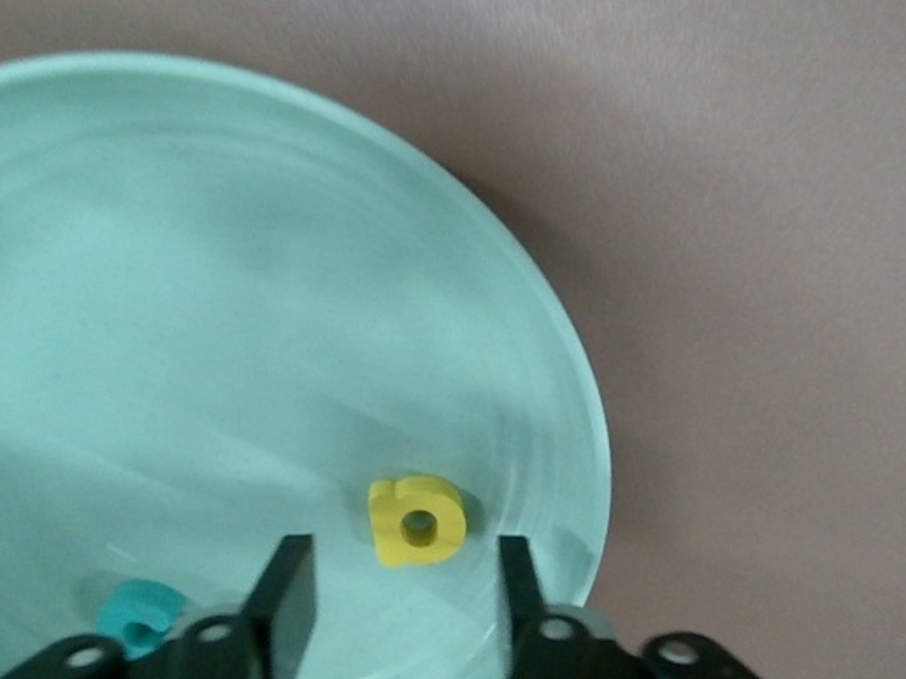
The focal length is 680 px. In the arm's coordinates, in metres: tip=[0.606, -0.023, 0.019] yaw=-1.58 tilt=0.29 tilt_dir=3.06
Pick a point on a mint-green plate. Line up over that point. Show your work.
Mint-green plate: at (188, 306)
Spot straight below the gripper: (408, 525)
Error right in the image ≈ -0.052 m
Error up in the image ≈ 0.060 m
Image right, in the arm's axes = (cos(yaw), sin(yaw)) = (cos(-1.58), sin(-1.58)) = (-0.009, -1.000)
Image up, in the arm's axes = (-sin(yaw), cos(yaw)) = (1.000, -0.009)
Move = error right * image right + error up * image up = -0.052 * (-0.009, -1.000) + 0.060 * (1.000, -0.009) = (0.060, 0.051) m
New position = tip + move = (0.606, -0.023) + (0.060, 0.051) = (0.666, 0.028) m
Distance to move = sqrt(0.060^2 + 0.051^2) = 0.079 m
Lined up before the move (within 0.02 m)? 0.079 >= 0.02, so no
